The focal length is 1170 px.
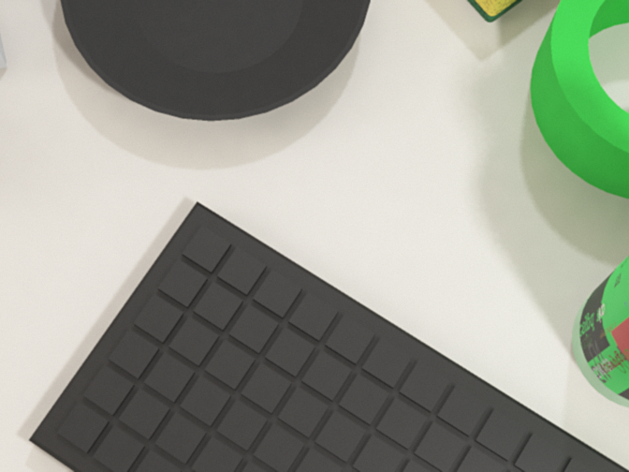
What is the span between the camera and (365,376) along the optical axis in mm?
510

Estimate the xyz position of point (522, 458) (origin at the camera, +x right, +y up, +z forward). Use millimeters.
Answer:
(88, -94, 498)

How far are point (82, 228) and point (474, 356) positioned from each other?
18.9cm

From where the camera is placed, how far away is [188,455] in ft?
1.627

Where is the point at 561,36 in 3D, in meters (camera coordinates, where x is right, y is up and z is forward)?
(0.109, 0.089, 0.522)

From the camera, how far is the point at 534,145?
55.8 cm

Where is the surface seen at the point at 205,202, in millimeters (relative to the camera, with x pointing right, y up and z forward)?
(-51, 16, 547)

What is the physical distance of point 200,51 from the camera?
0.565 m

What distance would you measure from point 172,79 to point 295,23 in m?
0.067

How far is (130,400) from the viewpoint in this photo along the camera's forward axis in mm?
505

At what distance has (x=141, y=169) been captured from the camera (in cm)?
55.1

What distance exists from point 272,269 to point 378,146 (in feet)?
0.270

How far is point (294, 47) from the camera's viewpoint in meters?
0.563

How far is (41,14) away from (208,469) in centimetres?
24.1

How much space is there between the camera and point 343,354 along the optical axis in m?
0.510

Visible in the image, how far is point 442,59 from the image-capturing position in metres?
0.570
